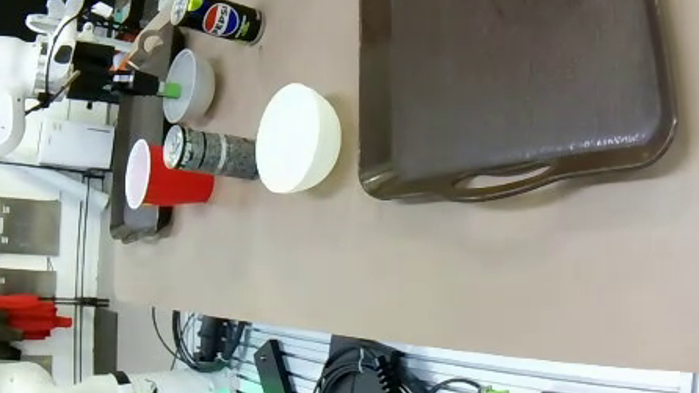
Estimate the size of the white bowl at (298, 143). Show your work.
Actual size ~ 10.3 cm
Edges: (288, 191), (309, 88)
Size in pixels = sqrt((309 - 288)**2 + (191 - 88)**2) = 105 px
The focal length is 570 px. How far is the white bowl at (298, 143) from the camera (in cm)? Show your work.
Depth = focal length * actual size / size in pixels = 570 * 10.3 / 105 = 55.9 cm
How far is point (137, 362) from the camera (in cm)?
377.8
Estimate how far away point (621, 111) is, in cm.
33.2
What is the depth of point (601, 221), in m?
0.347
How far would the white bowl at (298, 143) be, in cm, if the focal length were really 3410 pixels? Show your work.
Depth = focal length * actual size / size in pixels = 3410 * 10.3 / 105 = 334.5 cm
